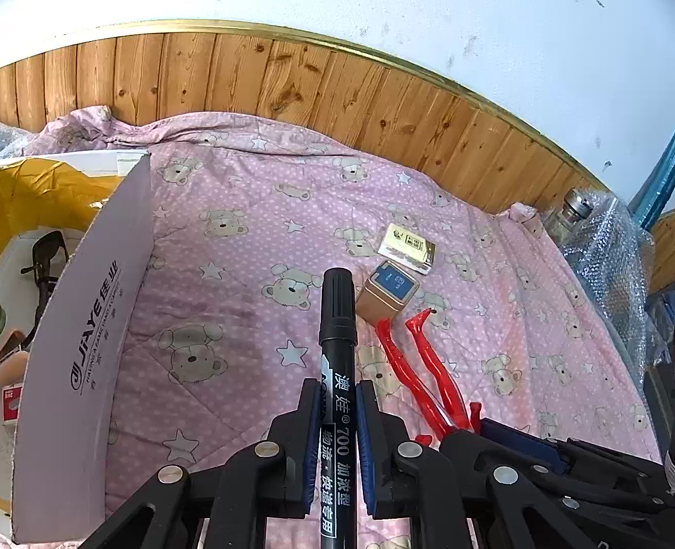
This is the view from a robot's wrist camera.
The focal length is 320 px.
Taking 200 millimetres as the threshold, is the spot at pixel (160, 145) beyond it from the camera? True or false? True
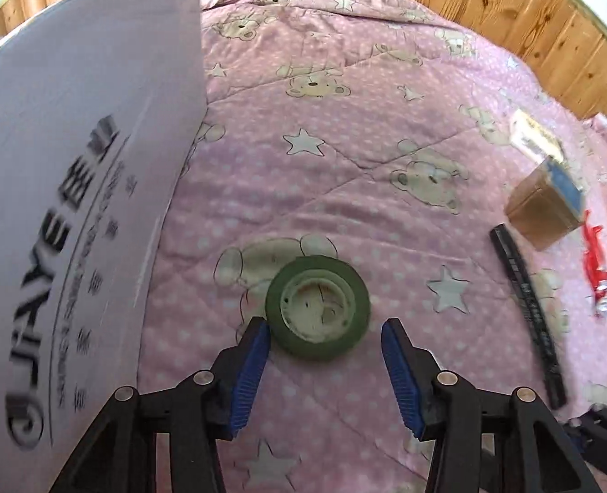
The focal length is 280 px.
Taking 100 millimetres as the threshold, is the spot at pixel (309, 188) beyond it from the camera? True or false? True
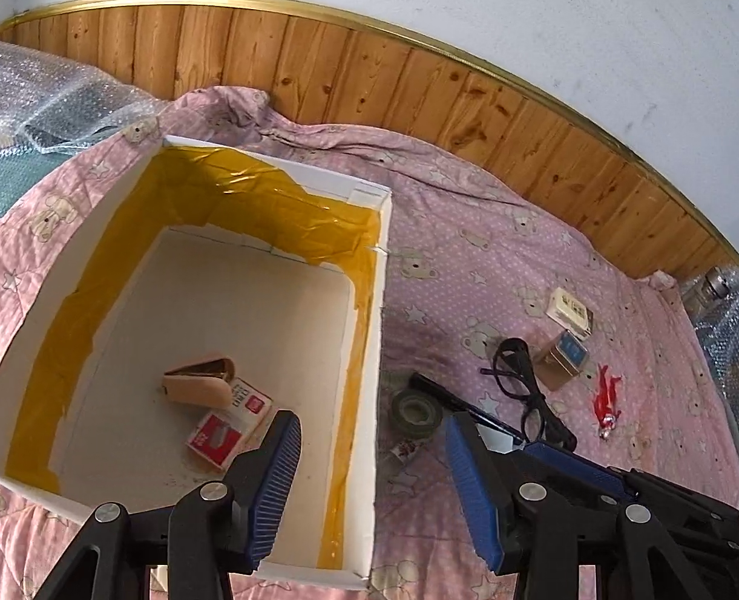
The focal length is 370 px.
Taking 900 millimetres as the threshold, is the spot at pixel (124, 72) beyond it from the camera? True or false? False
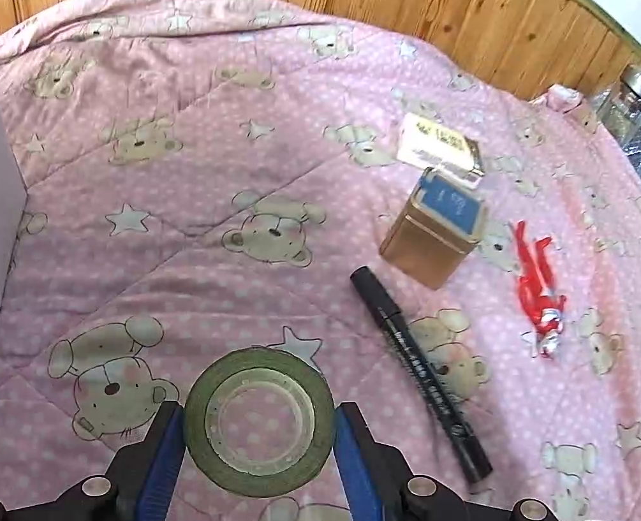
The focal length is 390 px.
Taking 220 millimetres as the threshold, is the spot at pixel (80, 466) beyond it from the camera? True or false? False
